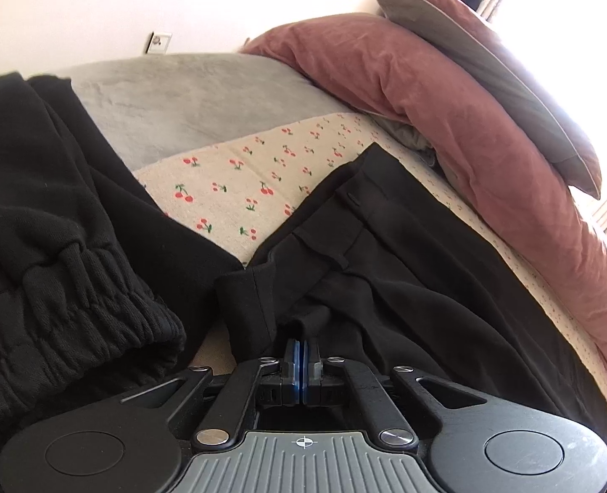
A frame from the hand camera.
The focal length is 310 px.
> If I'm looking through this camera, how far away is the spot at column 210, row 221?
0.22 metres
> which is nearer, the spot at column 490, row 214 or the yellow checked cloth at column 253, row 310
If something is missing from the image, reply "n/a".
n/a
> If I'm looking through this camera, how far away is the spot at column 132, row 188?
0.18 metres
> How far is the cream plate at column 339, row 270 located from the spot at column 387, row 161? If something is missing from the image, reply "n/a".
n/a
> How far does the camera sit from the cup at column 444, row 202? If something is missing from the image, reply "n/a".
n/a
